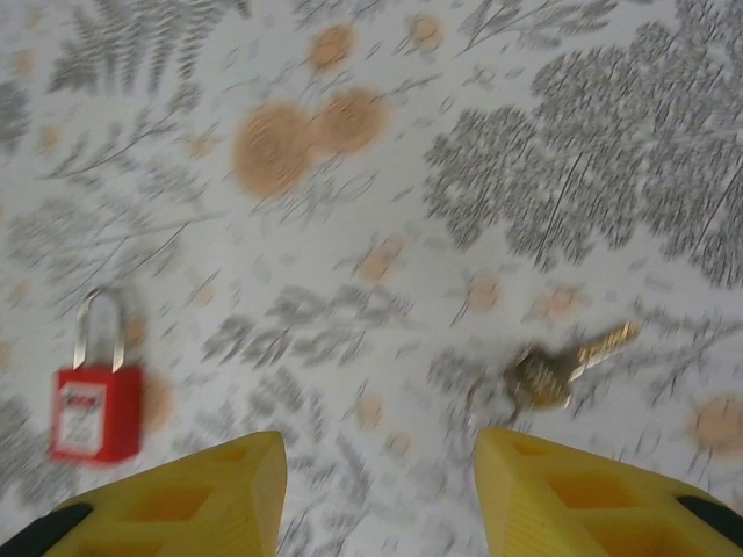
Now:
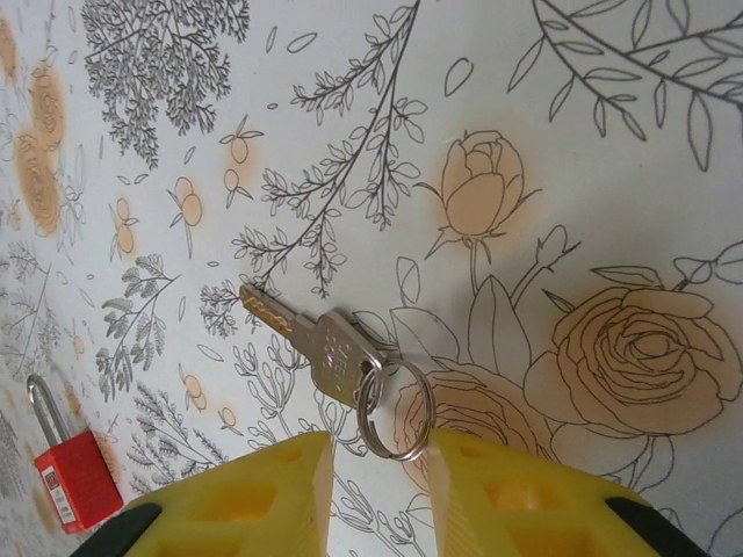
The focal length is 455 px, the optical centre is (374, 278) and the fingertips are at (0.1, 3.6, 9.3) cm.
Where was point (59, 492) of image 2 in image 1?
[88, 418]
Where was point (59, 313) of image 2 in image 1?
[196, 255]
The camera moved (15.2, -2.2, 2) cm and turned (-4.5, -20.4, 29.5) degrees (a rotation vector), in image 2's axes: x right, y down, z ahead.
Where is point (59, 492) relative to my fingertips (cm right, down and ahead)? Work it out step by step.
In image 1: (88, 418)
Lens distortion: small
Without the rotation = (88, 418) rotated by (4.5, 20.4, -29.5) degrees = (357, 436)
Parallax in x = 357 - 59 = 298 px
Pixels from centre = 357 - 374 = -17 px
Depth = (focal length × move right - pixels from centre × move ahead) / parallax = (455 × 15.2 - (-17) × 2) / 298 = (6916 - (-34)) / 298 = 6950 / 298 = 23.3 cm
Right of the camera ≈ -16.4 cm
Down from the camera ≈ 11.2 cm
From the fingertips = (right, down, depth) - fingertips = (-16.4, 11.2, 23.3) - (0.1, 3.6, 9.3) = (-16.5, 7.6, 14.0) cm
Would the fingertips close on that exact spot? no
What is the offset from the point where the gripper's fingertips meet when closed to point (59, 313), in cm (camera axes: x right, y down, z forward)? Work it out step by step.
In image 1: (196, 255)
Lens distortion: small
Without the rotation = (196, 255) rotated by (4.5, 20.4, -29.5) degrees = (362, 268)
Parallax in x = 362 - 59 = 303 px
Pixels from centre = 362 - 374 = -12 px
Depth = (focal length × move right - pixels from centre × move ahead) / parallax = (455 × 15.2 - (-12) × 2) / 303 = (6916 - (-24)) / 303 = 6940 / 303 = 22.9 cm
Right of the camera ≈ -16.1 cm
Down from the camera ≈ 1.8 cm
From the fingertips = (right, down, depth) - fingertips = (-16.1, 1.8, 22.9) - (0.1, 3.6, 9.3) = (-16.2, -1.8, 13.6) cm
Would the fingertips close on that exact spot? no
